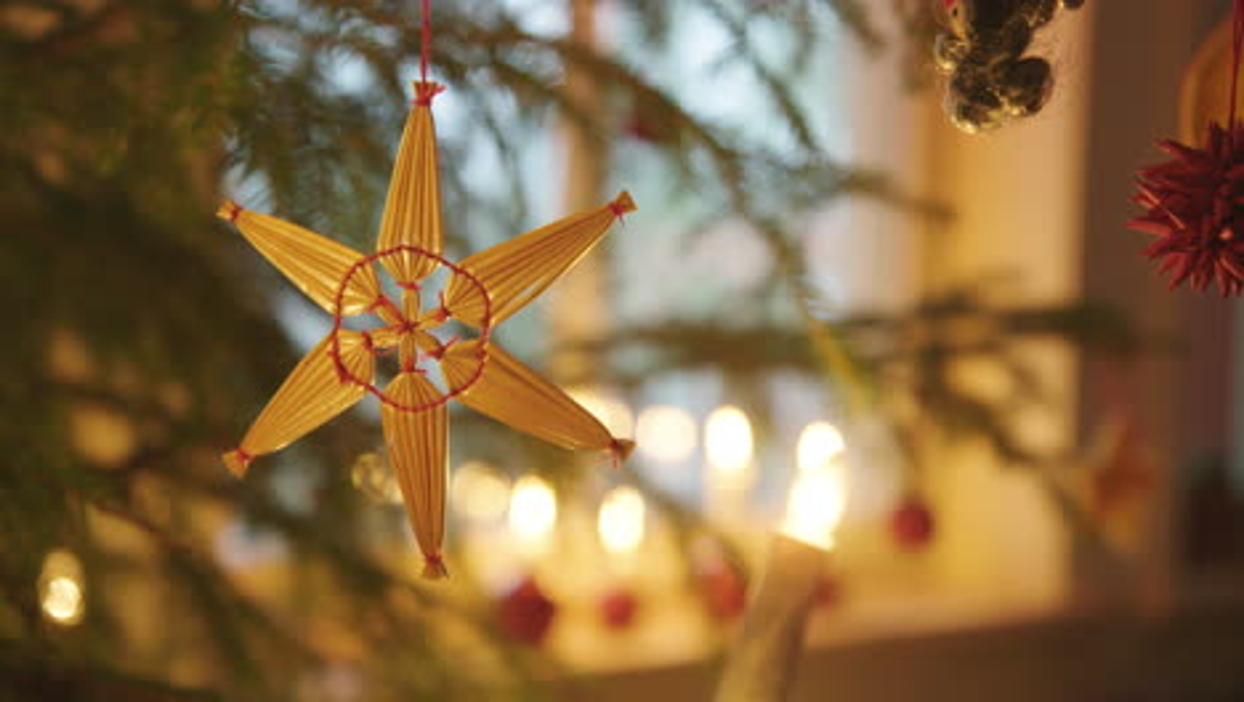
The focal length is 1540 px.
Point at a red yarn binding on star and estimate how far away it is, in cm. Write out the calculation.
Position in the image: (408, 325)
Edge pixels: (333, 320), (487, 341)
Size in pixels = sqrt((487 - 333)^2 + (341 - 320)^2) = 155 px
True size: about 2.8 cm
Depth = focal length * true size / size in pixels = 1540 * 2.8 / 155 = 27.8 cm
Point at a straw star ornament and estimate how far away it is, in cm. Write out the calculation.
Position in the image: (415, 336)
Edge pixels: (426, 81), (426, 575)
Size in pixels = 575 - 81 = 494 px
True size: about 9.0 cm
Depth = focal length * true size / size in pixels = 1540 * 9.0 / 494 = 28.1 cm
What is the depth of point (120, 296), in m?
0.42
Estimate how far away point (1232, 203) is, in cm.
26.8
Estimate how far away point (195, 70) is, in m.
0.30
